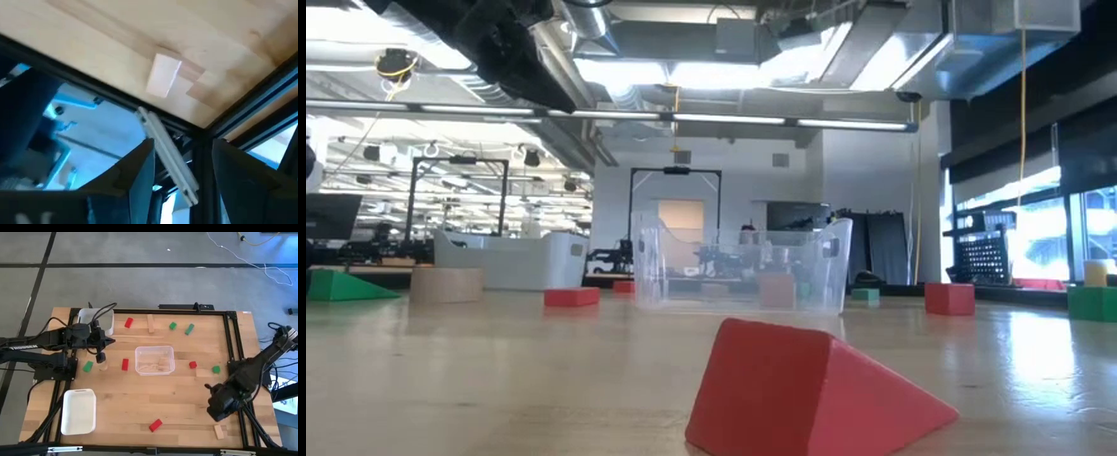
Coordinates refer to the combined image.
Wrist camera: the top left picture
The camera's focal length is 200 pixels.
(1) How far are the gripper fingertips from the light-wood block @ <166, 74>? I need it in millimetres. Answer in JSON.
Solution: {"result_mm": 145}
